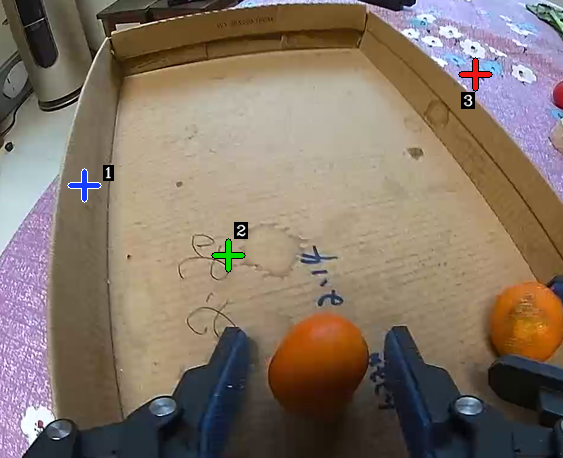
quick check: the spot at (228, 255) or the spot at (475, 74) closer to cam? the spot at (228, 255)
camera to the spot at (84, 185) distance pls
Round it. 14 cm
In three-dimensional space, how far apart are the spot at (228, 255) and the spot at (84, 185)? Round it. 7 cm
